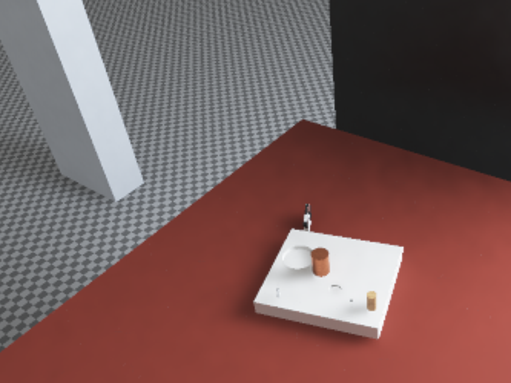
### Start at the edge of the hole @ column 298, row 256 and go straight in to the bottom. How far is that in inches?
0.3 in

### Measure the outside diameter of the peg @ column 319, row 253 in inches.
1.0 in

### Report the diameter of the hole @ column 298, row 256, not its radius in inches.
2.0 in

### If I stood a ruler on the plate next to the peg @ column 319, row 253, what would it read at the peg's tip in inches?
1.4 in

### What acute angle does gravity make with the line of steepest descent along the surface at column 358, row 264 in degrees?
90°

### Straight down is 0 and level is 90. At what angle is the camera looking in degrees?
53°

